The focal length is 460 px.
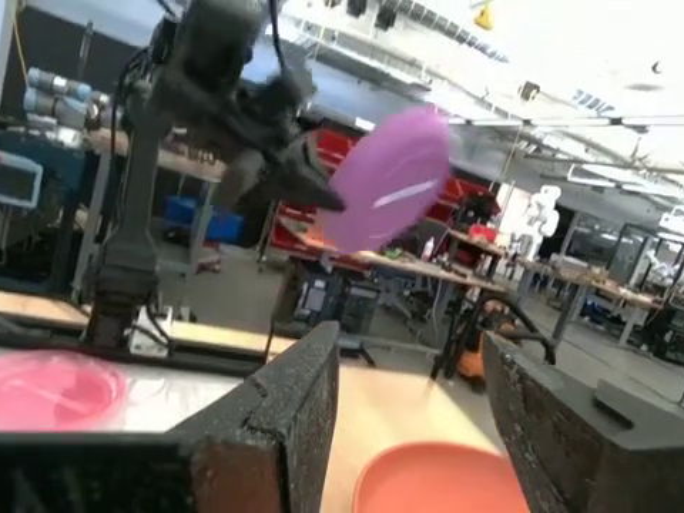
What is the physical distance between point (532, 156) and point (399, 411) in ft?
17.676

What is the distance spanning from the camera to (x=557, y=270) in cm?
348.8

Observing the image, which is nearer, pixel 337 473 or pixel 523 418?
pixel 523 418

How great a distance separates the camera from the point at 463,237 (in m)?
3.920

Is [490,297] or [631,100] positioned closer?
[490,297]

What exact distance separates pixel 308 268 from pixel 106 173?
1.288 metres

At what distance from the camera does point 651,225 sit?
4.908m

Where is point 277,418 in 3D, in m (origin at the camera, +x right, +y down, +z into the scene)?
(-0.009, 0.022, 0.062)

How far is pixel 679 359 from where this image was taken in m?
4.938

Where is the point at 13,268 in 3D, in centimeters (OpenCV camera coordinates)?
(-172.7, 6.5, 246.7)

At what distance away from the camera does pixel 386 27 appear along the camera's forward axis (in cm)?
440.4

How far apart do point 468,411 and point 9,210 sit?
8.849ft

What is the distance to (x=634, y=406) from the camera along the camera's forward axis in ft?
0.207

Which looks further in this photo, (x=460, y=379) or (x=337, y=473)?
(x=460, y=379)

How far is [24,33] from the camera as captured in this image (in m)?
3.633

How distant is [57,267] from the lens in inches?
99.26

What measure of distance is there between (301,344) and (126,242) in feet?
1.931
